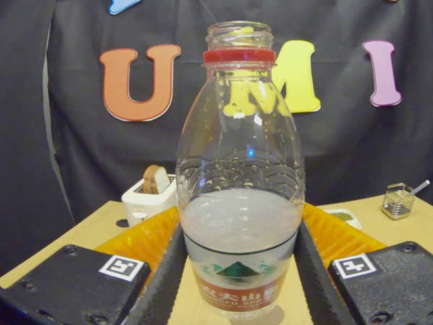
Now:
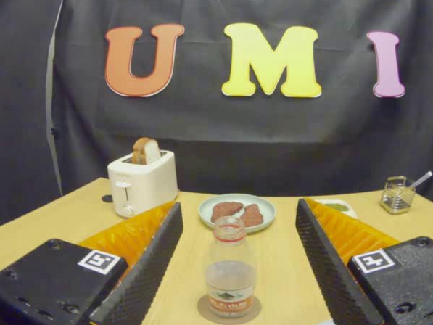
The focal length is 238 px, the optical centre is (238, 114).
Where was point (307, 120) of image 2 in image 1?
[308, 133]
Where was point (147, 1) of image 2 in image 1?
[139, 19]
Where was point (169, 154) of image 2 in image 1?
[177, 179]
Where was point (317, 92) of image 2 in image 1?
[316, 106]
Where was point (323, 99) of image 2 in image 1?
[322, 112]
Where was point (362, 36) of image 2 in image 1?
[358, 46]
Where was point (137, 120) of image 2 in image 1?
[140, 144]
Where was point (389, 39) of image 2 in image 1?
[384, 48]
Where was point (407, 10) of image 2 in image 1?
[401, 15]
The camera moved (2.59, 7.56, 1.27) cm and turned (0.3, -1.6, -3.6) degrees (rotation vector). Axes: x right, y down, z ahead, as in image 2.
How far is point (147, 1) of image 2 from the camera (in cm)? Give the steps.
In image 1: (139, 19)
Lens distortion: too large to triangulate
Depth by eye ~ 76.5 cm
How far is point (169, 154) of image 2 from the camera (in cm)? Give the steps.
In image 1: (177, 179)
Lens distortion: too large to triangulate
Depth by eye ~ 62.9 cm
